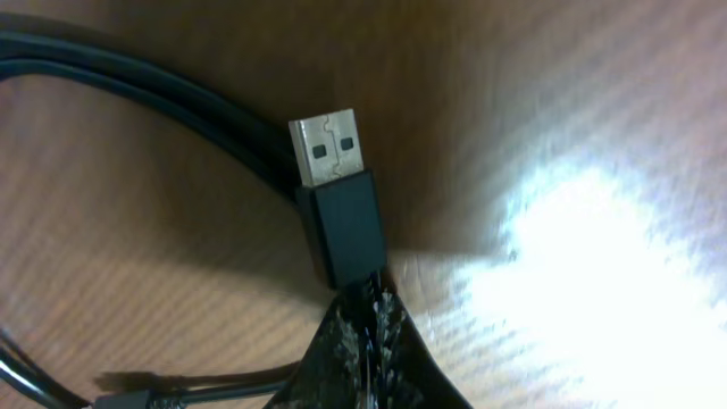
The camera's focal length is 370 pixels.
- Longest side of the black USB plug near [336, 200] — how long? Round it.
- 0.03 metres.
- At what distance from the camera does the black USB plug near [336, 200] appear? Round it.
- 0.07 metres.
